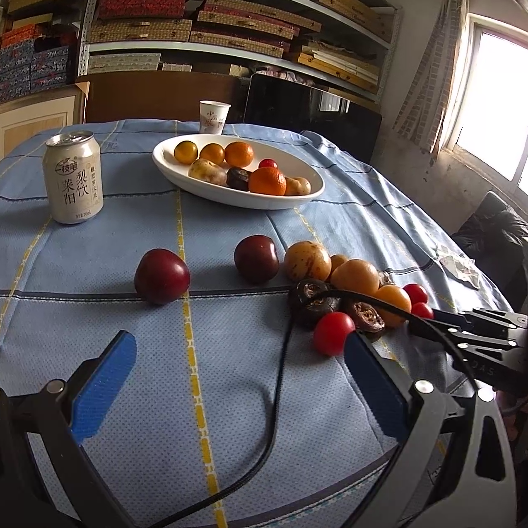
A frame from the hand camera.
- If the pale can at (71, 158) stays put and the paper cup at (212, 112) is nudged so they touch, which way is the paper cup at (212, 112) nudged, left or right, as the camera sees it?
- Left.
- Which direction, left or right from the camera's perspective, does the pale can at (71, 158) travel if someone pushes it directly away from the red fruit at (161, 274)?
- Left.
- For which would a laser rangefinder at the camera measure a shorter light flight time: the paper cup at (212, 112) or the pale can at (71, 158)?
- The pale can.
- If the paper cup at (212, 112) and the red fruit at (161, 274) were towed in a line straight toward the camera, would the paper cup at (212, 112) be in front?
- No.
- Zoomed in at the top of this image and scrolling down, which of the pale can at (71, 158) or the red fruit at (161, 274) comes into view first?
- The pale can.
